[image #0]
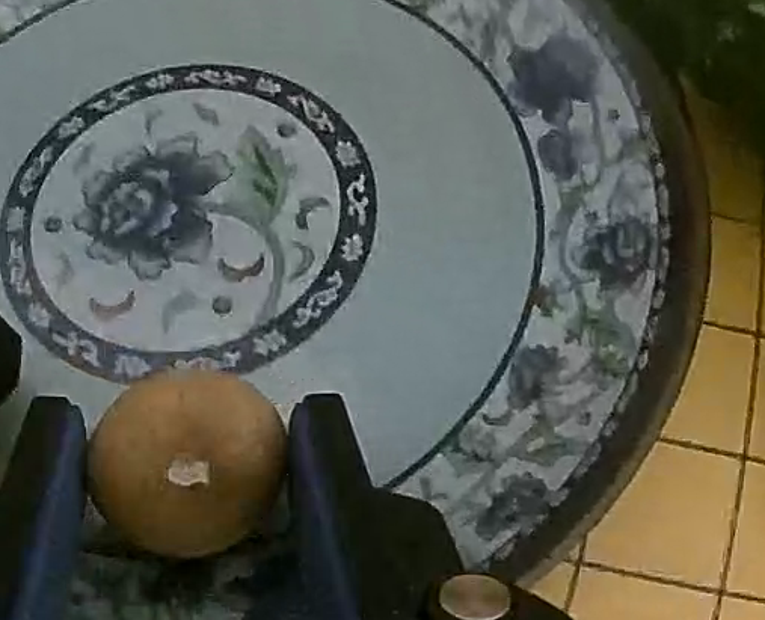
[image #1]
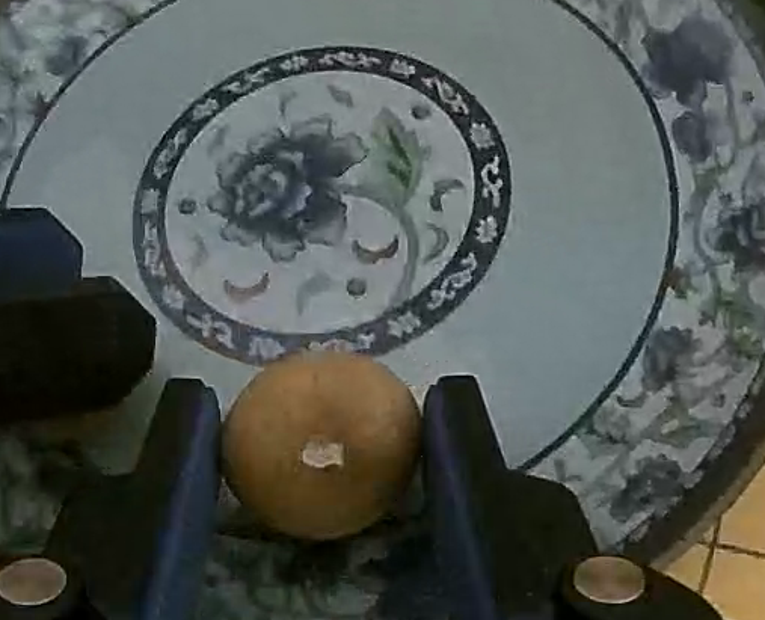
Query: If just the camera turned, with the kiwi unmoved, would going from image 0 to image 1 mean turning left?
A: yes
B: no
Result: A
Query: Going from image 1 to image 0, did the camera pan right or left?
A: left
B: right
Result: B
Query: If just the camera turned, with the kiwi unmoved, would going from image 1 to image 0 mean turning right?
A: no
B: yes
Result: B
